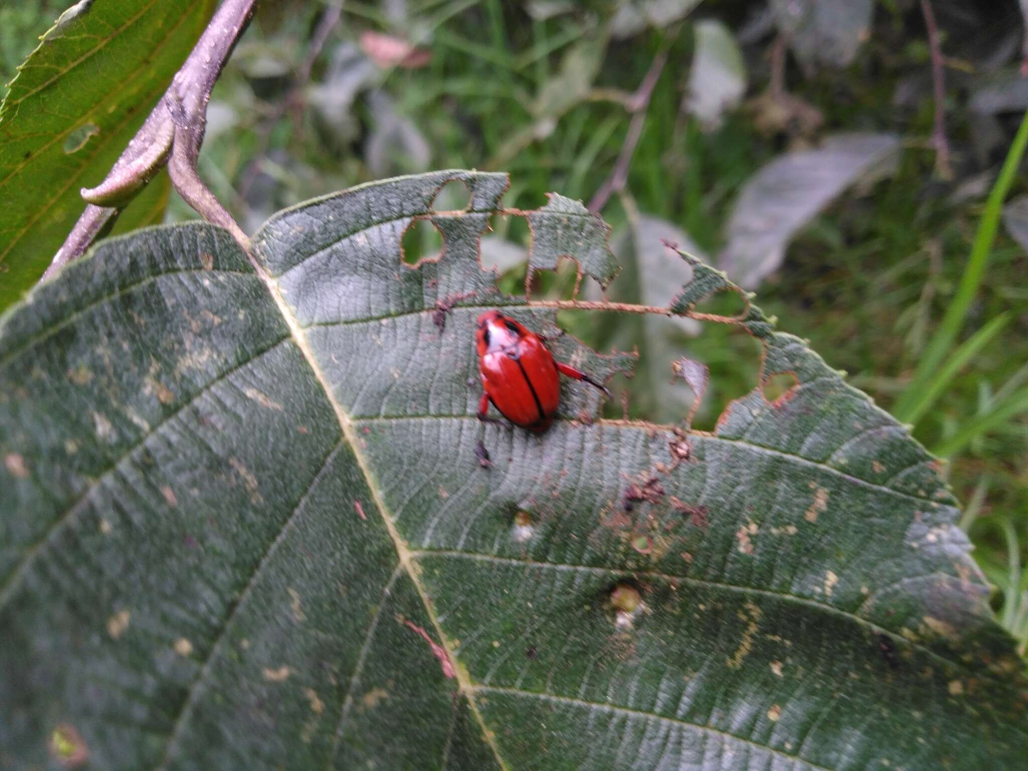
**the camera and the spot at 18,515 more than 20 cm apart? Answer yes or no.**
No

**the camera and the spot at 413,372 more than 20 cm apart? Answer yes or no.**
No

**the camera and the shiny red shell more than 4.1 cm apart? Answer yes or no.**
Yes

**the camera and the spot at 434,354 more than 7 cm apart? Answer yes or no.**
Yes

